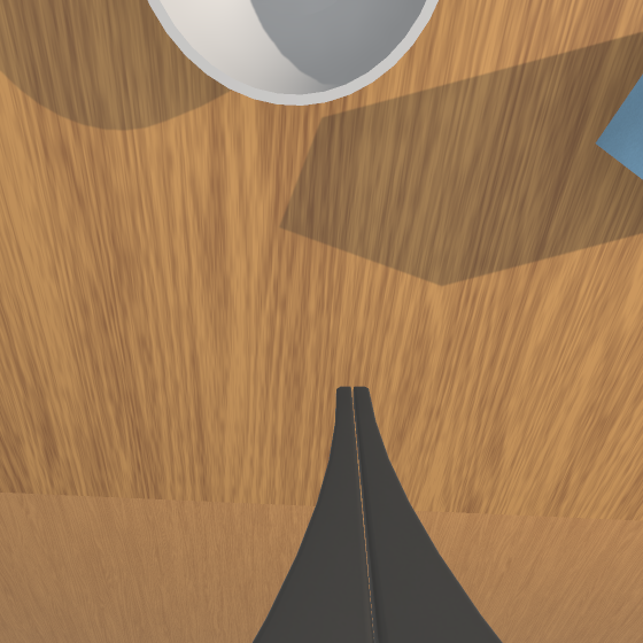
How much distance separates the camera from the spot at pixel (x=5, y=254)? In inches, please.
About 8.8 inches.

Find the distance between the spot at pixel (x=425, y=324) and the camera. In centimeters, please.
About 24.3 centimeters.

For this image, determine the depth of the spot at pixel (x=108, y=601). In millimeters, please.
About 2029 millimeters.

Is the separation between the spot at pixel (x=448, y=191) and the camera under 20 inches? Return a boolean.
True

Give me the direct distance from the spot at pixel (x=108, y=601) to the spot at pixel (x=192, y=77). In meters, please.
About 2.274 meters.

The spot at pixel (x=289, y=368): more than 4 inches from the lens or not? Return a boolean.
True

